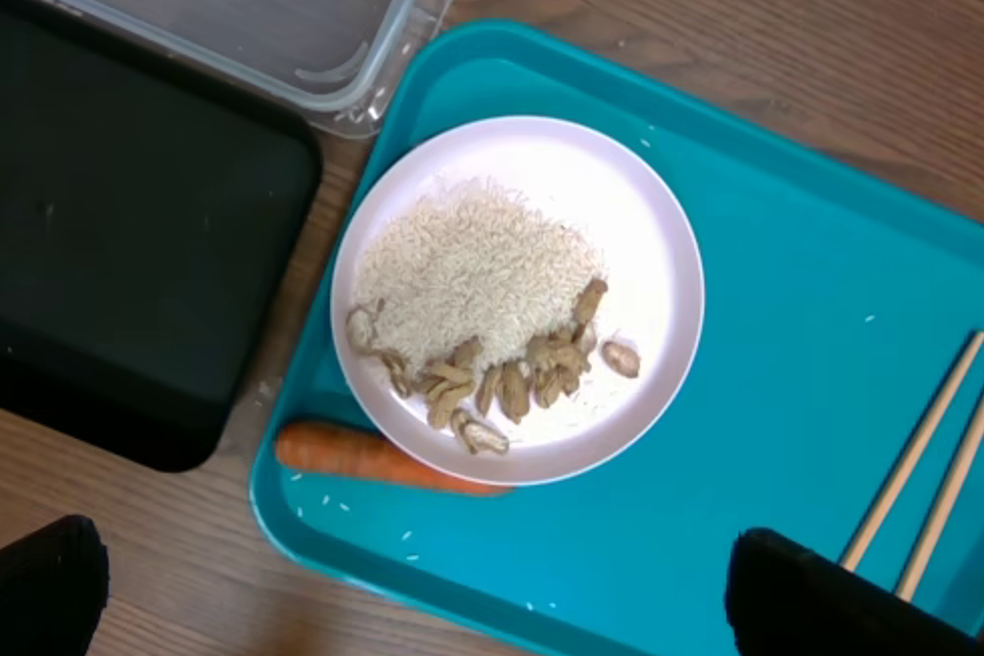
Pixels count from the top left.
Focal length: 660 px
Is the plate @ x=574, y=176 rightward of where the gripper currently is? Reply YES or NO.

YES.

What is the depth value of the plate @ x=574, y=176? Tell me briefly.

Relative to the camera, the plate @ x=574, y=176 sits at a depth of 12.9 inches.

